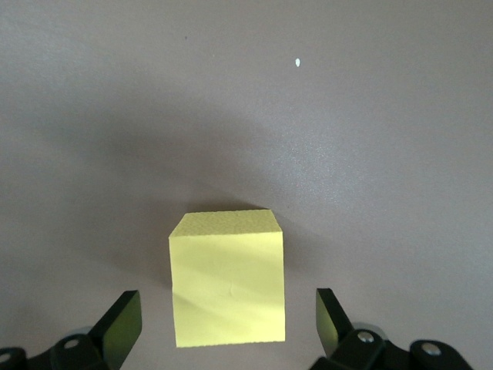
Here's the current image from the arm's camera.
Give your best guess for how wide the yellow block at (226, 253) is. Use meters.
approximately 0.058 m
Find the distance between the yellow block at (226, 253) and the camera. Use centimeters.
approximately 15.6 cm
